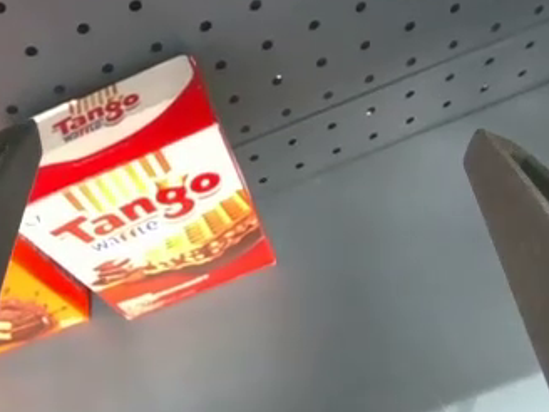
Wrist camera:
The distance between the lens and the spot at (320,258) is 33.3 centimeters.
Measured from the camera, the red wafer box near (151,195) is 23.7 centimeters away.
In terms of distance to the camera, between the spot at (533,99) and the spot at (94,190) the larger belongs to the spot at (533,99).
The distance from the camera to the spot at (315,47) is 27.8 centimeters.
